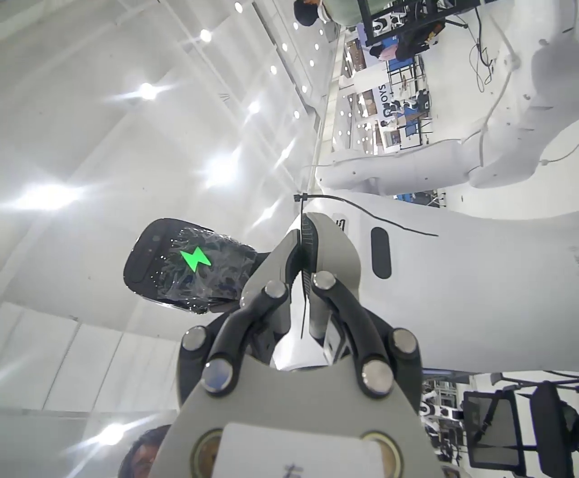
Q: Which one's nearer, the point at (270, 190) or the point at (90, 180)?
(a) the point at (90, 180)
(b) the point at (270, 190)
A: (a) the point at (90, 180)
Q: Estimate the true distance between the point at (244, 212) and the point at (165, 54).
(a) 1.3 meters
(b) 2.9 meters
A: (b) 2.9 meters
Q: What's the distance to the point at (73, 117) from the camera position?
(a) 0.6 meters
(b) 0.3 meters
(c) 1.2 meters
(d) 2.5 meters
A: (d) 2.5 meters
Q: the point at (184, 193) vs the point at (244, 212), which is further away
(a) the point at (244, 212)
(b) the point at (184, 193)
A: (a) the point at (244, 212)
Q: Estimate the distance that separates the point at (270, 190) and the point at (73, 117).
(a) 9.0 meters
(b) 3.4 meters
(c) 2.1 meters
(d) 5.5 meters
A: (b) 3.4 meters
